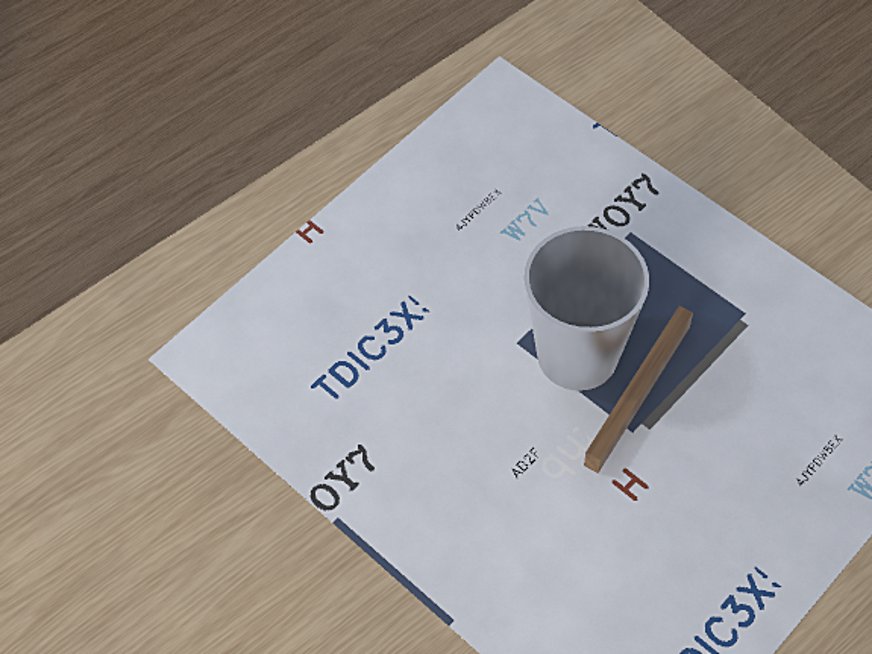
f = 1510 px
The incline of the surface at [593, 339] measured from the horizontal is 84°.
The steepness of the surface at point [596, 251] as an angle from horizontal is 83°.
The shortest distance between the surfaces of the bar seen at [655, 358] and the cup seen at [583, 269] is 1.4 cm.
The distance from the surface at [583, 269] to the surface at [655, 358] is 7.7 cm.
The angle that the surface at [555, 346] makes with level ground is 83°.
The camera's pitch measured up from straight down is 31°.
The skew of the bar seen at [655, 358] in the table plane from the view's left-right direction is 58°.
